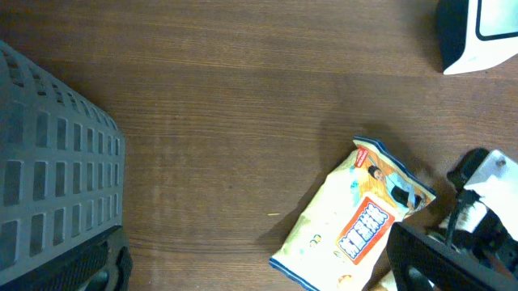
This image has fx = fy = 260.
distance gripper fingertips→the snack bag at (371,194), in cm?
Answer:
28.8
distance gripper fingertips→the grey perforated basket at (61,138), in cm?
Answer:
19.1
